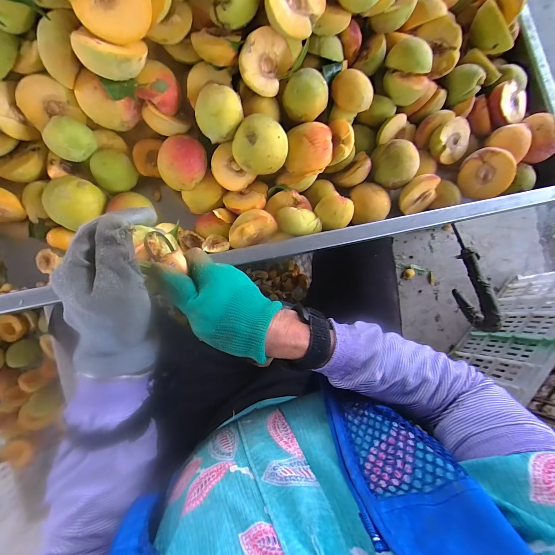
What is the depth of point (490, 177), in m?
0.409
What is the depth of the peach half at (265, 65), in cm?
33.8
